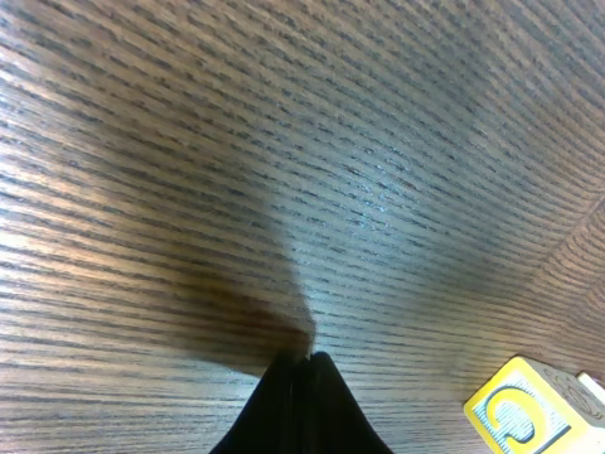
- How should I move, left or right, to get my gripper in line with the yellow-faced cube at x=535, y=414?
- right
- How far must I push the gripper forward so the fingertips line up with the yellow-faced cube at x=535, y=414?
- 2.0 cm
